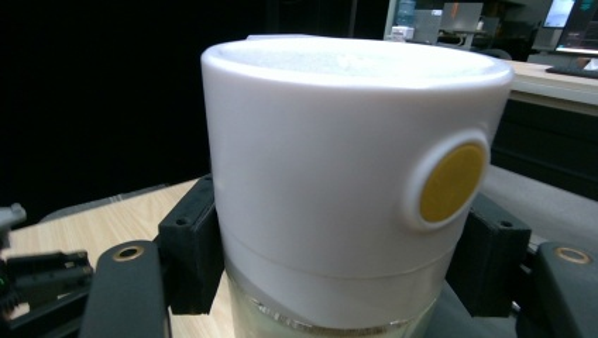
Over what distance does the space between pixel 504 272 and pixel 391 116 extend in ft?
0.178

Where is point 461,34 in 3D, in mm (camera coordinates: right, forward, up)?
(2606, 4862, 2149)

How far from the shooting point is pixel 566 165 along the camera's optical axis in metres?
1.323

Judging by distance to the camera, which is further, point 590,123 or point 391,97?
point 590,123

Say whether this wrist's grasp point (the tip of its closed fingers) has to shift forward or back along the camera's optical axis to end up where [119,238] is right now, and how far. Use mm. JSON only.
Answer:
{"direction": "forward", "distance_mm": 310}

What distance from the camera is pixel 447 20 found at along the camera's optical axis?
16.384ft

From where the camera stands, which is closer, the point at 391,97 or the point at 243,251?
the point at 391,97

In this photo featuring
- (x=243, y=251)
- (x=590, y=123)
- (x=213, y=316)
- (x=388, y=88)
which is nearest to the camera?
(x=388, y=88)

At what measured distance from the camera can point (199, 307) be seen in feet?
0.241

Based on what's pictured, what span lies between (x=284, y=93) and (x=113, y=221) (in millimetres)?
506

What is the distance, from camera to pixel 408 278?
0.191ft

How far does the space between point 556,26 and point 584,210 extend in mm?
3993

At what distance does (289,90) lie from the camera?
41 mm

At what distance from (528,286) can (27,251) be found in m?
0.527

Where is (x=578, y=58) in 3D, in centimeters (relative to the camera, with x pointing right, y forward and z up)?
(136.4, 148.5, 53.8)

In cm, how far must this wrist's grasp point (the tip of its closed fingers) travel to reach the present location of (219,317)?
27.3

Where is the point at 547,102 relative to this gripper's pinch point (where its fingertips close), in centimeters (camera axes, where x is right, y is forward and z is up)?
(100.0, 111.9, 27.7)

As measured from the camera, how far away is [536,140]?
54.64 inches

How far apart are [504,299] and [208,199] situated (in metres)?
0.076

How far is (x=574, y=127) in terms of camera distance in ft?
4.171

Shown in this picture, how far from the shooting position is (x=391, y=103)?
0.040 m

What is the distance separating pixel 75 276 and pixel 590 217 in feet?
5.570

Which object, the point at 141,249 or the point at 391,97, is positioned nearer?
the point at 391,97

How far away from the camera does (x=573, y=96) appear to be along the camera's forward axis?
1166 mm

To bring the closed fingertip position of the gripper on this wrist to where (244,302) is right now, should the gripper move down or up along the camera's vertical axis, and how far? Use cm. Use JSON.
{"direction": "down", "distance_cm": 2.3}

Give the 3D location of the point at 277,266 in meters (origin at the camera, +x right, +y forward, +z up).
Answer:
(-0.004, 0.056, -0.018)

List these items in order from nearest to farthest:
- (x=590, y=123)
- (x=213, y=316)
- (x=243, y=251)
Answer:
1. (x=243, y=251)
2. (x=213, y=316)
3. (x=590, y=123)
